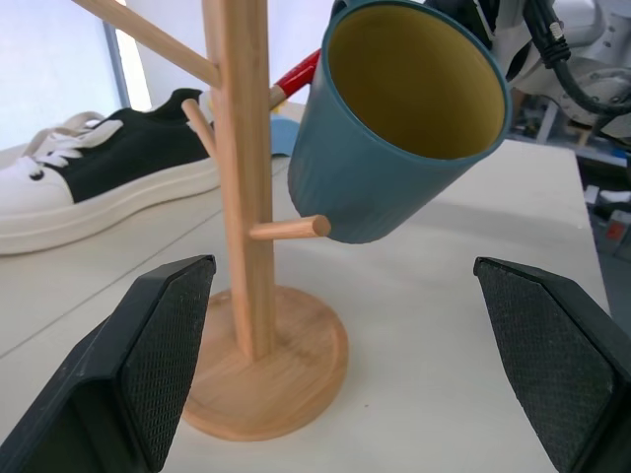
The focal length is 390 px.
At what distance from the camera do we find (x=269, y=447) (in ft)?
0.696

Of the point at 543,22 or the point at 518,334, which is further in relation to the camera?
the point at 543,22

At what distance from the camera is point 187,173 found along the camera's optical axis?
0.435 meters

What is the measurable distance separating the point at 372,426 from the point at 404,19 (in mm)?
211

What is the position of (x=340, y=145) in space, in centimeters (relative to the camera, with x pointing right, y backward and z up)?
(1.0, -14.6, 3.5)

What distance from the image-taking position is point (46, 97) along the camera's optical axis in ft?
2.617

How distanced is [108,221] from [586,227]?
1.662 feet

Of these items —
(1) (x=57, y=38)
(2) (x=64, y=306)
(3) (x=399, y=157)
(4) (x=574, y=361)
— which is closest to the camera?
(4) (x=574, y=361)

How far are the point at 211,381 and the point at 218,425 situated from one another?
27 millimetres

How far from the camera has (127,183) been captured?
38.7 cm

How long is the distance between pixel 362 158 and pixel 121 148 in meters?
0.313

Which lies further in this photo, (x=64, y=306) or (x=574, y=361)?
(x=64, y=306)

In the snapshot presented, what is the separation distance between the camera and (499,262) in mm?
96

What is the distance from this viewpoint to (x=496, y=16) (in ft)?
0.683

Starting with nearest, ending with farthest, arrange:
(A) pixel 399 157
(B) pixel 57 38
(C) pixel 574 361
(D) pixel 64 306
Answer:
(C) pixel 574 361
(A) pixel 399 157
(D) pixel 64 306
(B) pixel 57 38

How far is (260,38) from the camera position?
0.154 metres

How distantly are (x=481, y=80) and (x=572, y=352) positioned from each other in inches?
5.32

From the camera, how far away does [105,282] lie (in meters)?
0.320

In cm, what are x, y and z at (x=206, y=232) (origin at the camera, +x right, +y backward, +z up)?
(-10.9, -39.1, 0.6)

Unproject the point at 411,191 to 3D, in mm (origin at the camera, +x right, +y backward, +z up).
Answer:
(38, -155, 18)

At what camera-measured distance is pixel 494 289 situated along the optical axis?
0.310ft

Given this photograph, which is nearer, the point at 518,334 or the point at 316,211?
the point at 518,334

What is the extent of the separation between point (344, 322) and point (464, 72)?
186 millimetres
